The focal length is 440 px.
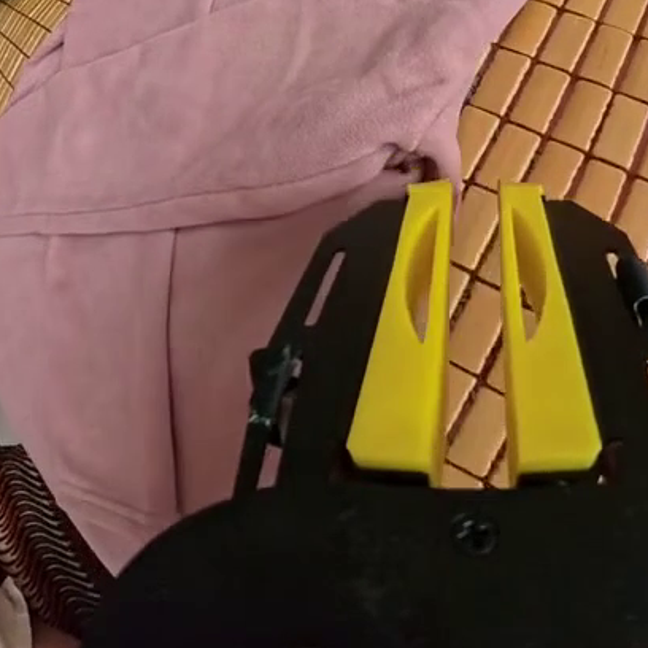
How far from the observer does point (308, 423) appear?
0.074m

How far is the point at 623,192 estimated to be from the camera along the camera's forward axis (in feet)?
0.566

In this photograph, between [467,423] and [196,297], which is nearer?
[467,423]

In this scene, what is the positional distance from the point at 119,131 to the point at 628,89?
0.366 metres

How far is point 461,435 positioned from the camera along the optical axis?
0.209m

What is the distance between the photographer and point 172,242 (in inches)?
11.33

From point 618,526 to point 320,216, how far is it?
0.210 m

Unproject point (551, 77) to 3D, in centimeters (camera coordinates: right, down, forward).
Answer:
(11.7, -12.9, 18.8)

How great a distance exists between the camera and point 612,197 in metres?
0.175

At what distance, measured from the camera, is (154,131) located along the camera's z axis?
0.309 meters

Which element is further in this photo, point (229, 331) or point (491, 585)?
point (229, 331)

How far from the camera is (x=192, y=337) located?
27.7cm

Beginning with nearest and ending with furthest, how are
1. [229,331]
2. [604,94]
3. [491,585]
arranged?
1. [491,585]
2. [604,94]
3. [229,331]

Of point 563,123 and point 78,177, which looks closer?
point 563,123

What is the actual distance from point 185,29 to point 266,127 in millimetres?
155

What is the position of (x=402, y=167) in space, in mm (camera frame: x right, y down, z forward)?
(38, -79, 218)

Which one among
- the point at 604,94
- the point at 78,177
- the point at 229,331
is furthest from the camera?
the point at 78,177

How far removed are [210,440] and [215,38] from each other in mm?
274

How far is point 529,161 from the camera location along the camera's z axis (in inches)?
7.66

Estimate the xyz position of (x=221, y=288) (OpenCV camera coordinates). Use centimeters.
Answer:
(-6.0, -1.9, 26.6)

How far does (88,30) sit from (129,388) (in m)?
0.354

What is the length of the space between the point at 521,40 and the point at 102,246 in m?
0.321

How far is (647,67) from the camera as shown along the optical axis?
16.2 centimetres
